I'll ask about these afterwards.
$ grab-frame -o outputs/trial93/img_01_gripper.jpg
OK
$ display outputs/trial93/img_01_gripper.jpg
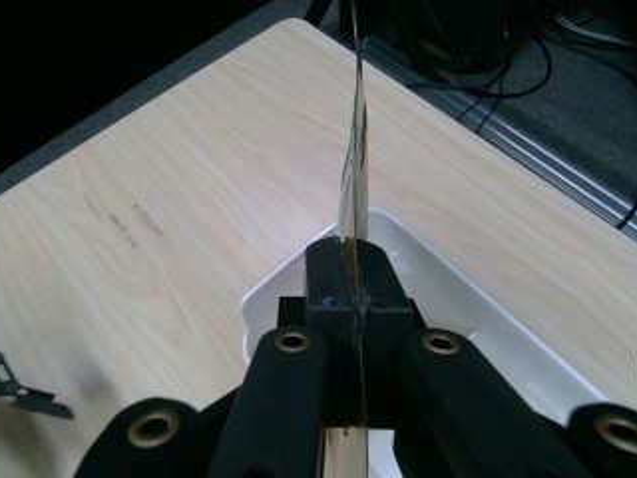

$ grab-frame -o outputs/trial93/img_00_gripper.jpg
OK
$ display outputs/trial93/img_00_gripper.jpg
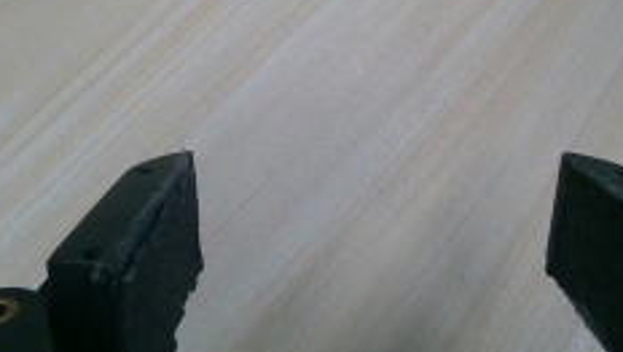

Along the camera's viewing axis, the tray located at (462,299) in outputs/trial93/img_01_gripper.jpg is 29.9 cm out.
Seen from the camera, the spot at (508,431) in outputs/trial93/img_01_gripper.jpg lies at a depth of 5.3 cm.
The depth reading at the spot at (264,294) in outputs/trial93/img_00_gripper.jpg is 13.6 cm.
